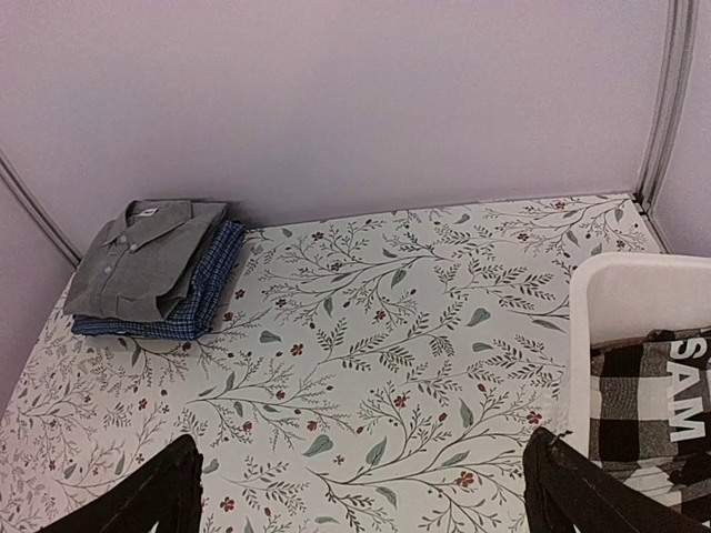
Seen from the camera, the white basket at (636, 274) lies at a depth of 23 cm.
Seen from the camera, the folded grey long sleeve shirt at (146, 259) lies at a depth of 47 cm.
Seen from the camera, the black-and-white checked shirt at (632, 414) lies at a depth of 24 cm.
Seen from the camera, the folded blue fine-checked shirt at (208, 291) lies at a depth of 49 cm.
Seen from the camera, the spot at (568, 92) lies at a depth of 41 cm.
